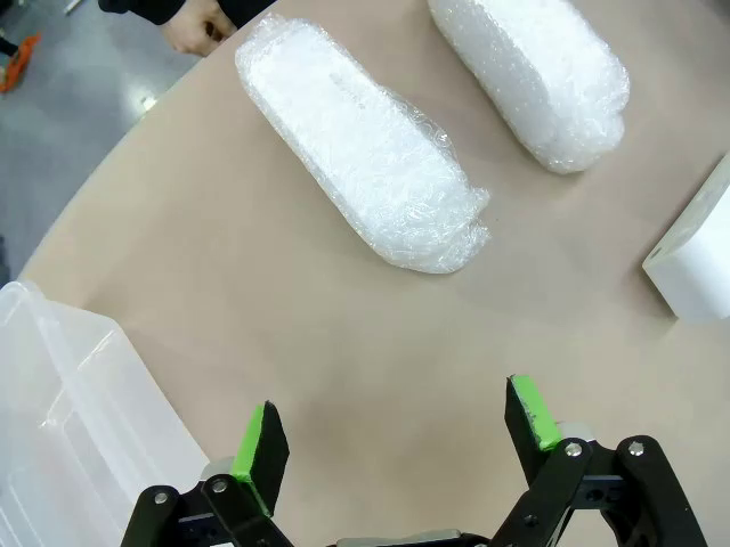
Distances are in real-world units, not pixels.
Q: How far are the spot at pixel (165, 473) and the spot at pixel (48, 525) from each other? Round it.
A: 22 centimetres
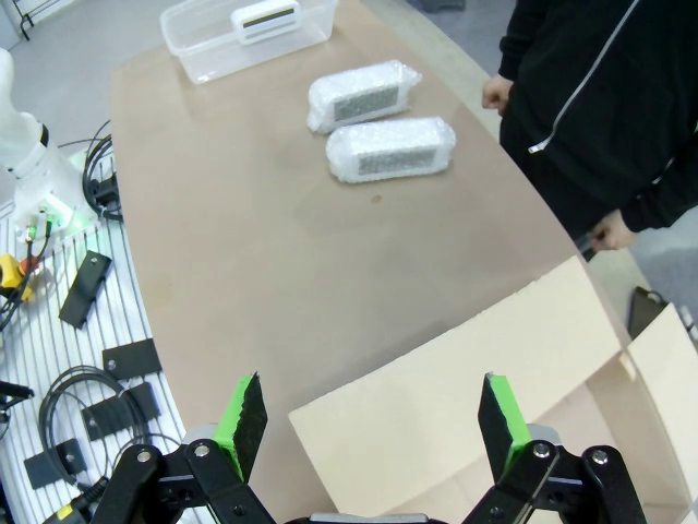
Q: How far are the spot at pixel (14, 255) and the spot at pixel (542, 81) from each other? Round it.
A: 114 centimetres
